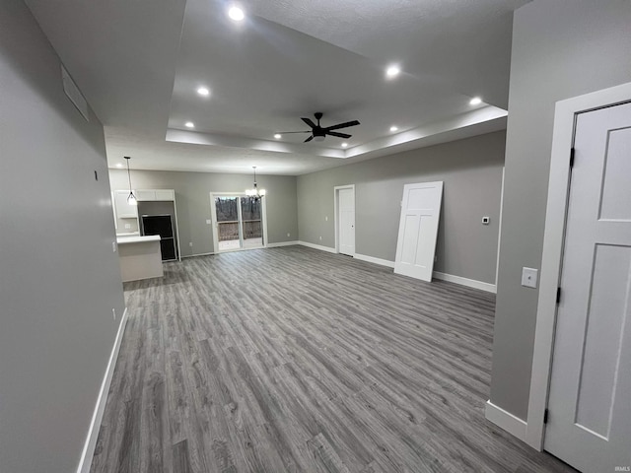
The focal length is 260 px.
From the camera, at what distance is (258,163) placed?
6.70 metres

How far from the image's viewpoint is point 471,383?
2.18m

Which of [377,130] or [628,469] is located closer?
[628,469]

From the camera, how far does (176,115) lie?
3.72 meters

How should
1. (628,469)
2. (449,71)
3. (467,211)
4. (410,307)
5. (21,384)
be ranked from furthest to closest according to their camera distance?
(467,211)
(410,307)
(449,71)
(628,469)
(21,384)

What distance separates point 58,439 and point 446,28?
10.5ft

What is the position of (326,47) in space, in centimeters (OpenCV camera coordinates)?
(10, -162, 220)

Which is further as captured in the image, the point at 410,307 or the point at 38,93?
the point at 410,307

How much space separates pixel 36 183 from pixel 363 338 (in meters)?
2.93

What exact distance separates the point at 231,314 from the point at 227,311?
0.14 m

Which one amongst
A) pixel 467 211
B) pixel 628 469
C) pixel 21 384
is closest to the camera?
pixel 21 384

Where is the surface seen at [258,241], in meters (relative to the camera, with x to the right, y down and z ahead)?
(-2.27, 0.22, 10.24)

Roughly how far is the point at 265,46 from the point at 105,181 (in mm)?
2608

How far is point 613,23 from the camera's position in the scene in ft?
4.02

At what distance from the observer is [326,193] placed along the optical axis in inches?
323

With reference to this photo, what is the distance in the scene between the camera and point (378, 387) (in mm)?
2152

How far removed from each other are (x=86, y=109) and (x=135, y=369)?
2509 mm

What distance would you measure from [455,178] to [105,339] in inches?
217

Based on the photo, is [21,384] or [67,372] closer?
[21,384]

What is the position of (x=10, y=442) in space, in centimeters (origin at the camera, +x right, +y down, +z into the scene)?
(-105, 71, 88)

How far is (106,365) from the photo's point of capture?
2262 mm

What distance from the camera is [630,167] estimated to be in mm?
1219

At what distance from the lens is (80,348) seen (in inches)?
66.2
